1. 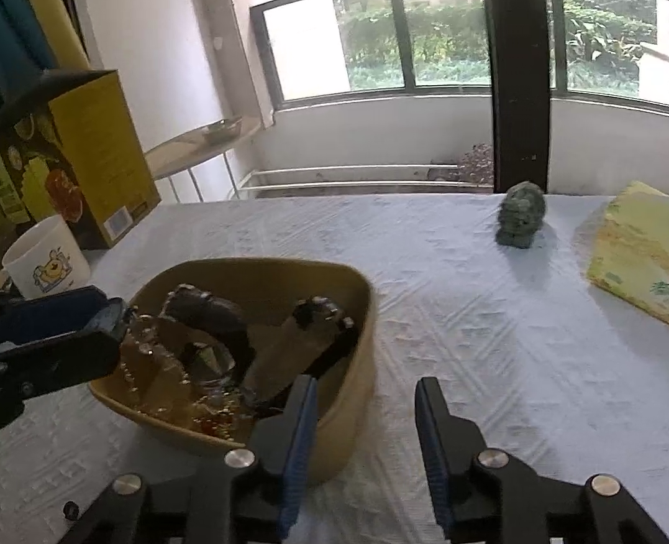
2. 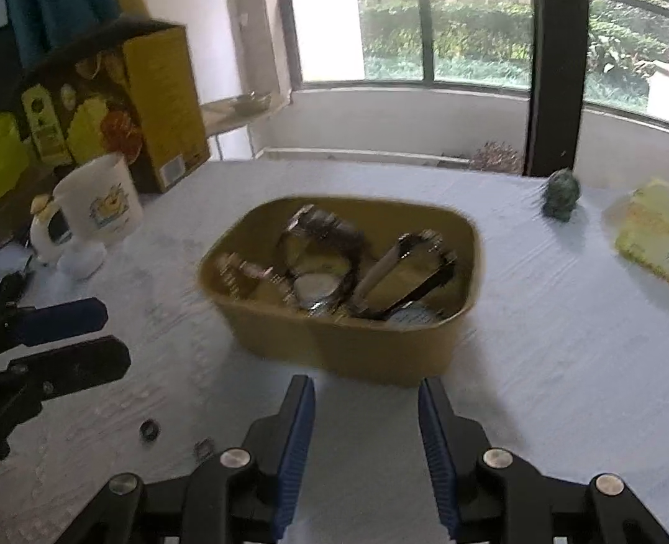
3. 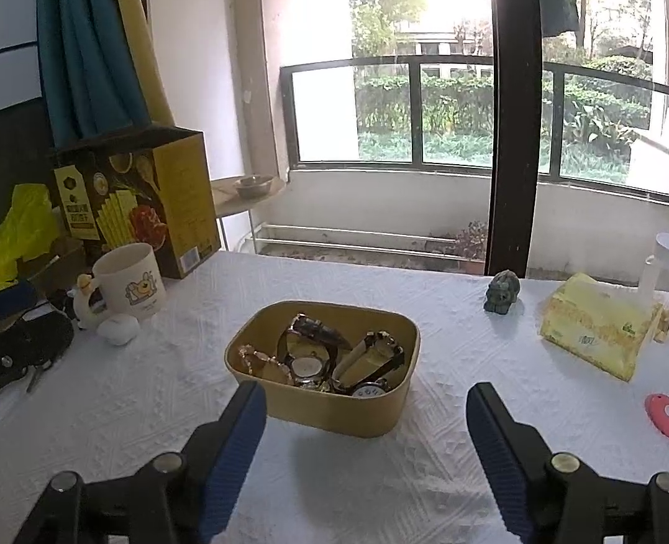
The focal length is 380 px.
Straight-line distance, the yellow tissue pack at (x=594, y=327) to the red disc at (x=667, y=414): 12.1 centimetres.
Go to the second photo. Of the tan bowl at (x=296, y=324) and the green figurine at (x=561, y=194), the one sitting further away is the green figurine.
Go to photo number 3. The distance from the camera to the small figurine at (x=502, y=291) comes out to 41.6 centimetres.
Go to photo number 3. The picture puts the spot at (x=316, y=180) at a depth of 219.6 centimetres.
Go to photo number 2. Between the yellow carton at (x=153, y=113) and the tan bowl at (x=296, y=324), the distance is 39.0 centimetres.
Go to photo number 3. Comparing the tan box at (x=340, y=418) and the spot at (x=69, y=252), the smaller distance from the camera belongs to the tan box at (x=340, y=418).
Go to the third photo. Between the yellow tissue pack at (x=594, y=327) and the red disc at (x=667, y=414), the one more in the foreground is the red disc.
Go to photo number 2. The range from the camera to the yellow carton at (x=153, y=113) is 42.1 centimetres.
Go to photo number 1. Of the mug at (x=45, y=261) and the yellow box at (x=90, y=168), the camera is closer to the mug.
